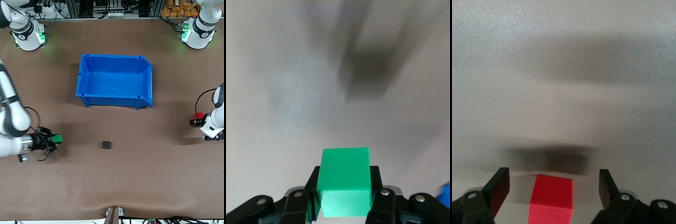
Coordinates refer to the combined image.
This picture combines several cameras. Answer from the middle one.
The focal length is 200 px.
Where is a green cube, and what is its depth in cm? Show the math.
Location: (344, 182)
Edge pixels: (316, 183), (370, 182)
Size in the image = sqrt((370 - 316)^2 + (183 - 182)^2) = 54 px
Physical size: about 3.3 cm
Depth = focal length * physical size / size in the image = 200 * 3.3 / 54 = 12.2 cm
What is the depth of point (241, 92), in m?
0.20
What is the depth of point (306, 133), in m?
0.24
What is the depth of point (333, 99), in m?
0.21
